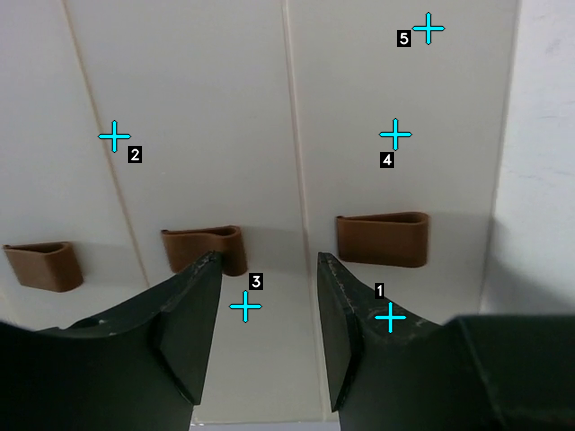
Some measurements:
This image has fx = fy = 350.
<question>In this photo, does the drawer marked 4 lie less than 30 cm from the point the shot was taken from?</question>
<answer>Yes.</answer>
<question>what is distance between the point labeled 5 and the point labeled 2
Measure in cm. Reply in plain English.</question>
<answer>A straight line from the point labeled 5 to the point labeled 2 would be 12.2 cm long.</answer>
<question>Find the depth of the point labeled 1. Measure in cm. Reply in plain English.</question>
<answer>The depth at the point labeled 1 is 7.8 cm.</answer>
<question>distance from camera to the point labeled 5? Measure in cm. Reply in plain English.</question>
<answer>Measured from the camera, the point labeled 5 is 11.7 cm away.</answer>
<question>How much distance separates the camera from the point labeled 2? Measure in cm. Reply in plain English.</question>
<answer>Looking through the camera, the point labeled 2 is about 13.9 cm away.</answer>
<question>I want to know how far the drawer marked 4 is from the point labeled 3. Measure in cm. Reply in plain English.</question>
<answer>The segment joining the drawer marked 4 and the point labeled 3 has a length of 10.2 cm.</answer>
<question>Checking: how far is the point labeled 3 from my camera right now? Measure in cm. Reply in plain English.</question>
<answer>From the lens, the point labeled 3 is about 16.9 cm away.</answer>
